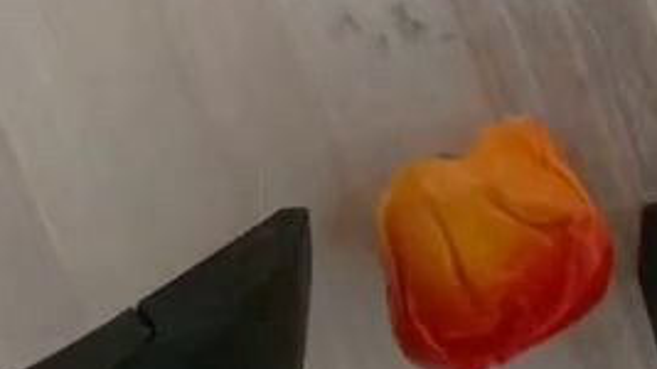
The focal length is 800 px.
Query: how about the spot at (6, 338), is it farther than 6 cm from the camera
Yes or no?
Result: yes
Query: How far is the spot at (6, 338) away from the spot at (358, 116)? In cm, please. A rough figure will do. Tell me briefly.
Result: About 6 cm apart.
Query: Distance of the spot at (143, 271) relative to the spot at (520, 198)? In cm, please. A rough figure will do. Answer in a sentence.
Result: That's roughly 6 cm.
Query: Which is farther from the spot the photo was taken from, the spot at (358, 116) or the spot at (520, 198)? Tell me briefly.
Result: Probably the spot at (358, 116).
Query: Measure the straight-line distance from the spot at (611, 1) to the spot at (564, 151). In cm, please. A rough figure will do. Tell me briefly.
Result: Approximately 2 cm.
